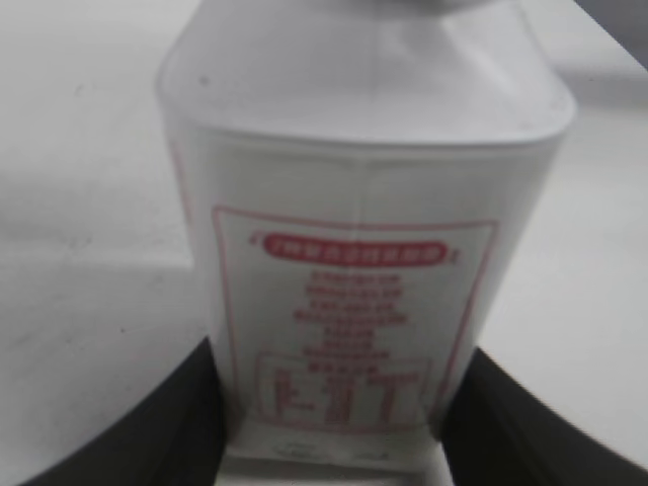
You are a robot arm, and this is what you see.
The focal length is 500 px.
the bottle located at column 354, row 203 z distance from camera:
0.072 m.
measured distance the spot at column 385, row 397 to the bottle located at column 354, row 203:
0.039 m.
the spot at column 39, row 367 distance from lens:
0.120 m.
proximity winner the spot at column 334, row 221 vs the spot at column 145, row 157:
The spot at column 334, row 221.
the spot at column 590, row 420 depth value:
0.128 m.
